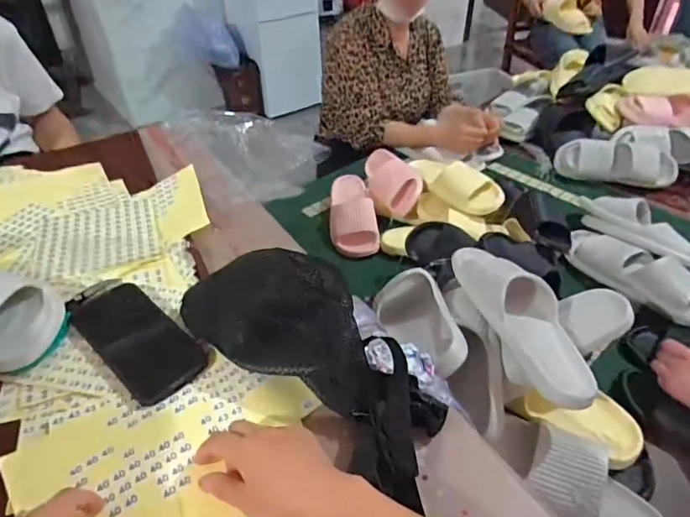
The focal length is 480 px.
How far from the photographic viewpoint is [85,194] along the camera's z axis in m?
0.791

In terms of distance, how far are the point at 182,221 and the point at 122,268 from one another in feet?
0.381

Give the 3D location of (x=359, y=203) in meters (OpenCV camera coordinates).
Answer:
(0.034, -0.129, 1.121)

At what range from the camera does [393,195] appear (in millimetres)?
1166

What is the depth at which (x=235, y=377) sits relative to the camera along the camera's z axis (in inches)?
19.68

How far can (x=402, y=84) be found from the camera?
153.2 cm

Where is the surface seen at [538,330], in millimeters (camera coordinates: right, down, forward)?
(245, 91, 607)

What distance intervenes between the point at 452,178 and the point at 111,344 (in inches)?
30.82

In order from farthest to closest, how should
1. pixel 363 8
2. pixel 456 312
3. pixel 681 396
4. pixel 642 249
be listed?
pixel 363 8 > pixel 642 249 > pixel 681 396 > pixel 456 312

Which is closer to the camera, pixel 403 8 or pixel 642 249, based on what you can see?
pixel 642 249

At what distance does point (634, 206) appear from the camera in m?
1.026

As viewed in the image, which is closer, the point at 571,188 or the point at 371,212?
the point at 371,212

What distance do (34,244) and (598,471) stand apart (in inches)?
31.32

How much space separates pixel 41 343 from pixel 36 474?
157 mm

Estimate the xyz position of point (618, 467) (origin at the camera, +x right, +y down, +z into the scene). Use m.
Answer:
(0.342, 0.261, 0.600)

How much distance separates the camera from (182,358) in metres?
0.515

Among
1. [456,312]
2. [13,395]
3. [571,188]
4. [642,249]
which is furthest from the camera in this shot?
[571,188]

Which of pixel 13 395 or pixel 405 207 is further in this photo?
pixel 405 207

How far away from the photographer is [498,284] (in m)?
0.621

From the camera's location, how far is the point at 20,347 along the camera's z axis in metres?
0.518

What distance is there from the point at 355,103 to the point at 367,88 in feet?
0.183

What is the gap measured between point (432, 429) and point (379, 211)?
746mm

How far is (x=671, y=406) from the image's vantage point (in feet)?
2.436
